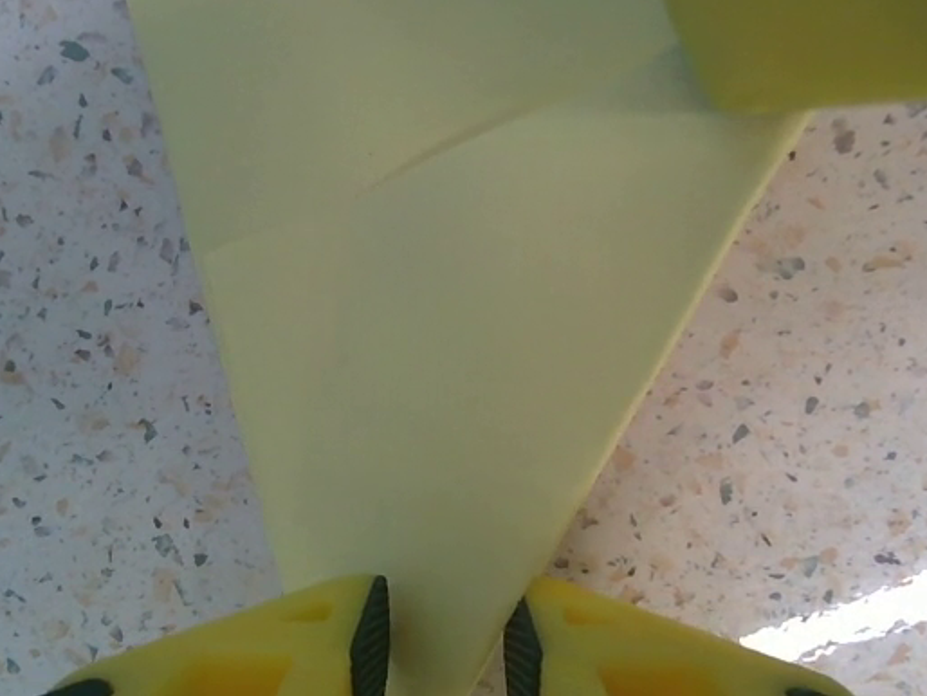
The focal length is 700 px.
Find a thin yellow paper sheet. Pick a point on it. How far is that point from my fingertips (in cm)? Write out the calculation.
Where the fingertips would meet: at (445, 610), depth ≈ 9.3 cm
Thin yellow paper sheet: at (458, 262), depth ≈ 9.9 cm
Ahead = object depth - fingertip depth = 9.9 - 9.3 = 0.6 cm
Right of the fingertips ≈ 0.2 cm
Down from the fingertips ≈ -4.7 cm
Straight-line distance = √(ahead² + right² + down²) = √(0.6² + 0.2² + (-4.7)²) = 4.7 cm
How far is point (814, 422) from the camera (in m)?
0.09
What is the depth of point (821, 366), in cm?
9.4
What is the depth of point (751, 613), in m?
0.10
